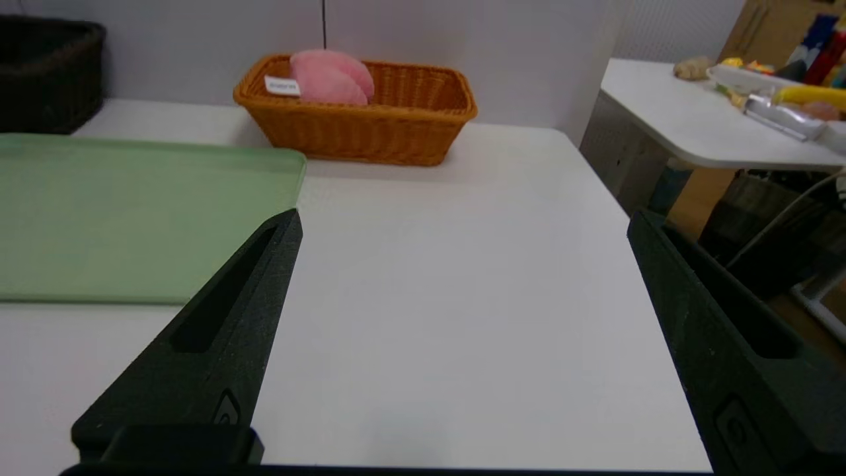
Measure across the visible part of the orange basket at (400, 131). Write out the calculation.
Actual size: about 26.8 cm
Opposite edges: (236, 102), (470, 119)
Apparent size = sqrt((470 - 236)^2 + (119 - 102)^2) = 235 px
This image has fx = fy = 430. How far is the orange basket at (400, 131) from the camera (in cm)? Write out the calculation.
Depth = focal length * actual size / apparent size = 430 * 26.8 / 235 = 49.0 cm
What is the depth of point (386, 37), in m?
0.624
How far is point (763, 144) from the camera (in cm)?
81.9
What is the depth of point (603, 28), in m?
0.641
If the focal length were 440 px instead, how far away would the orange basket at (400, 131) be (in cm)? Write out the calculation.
Depth = focal length * actual size / apparent size = 440 * 26.8 / 235 = 50.2 cm
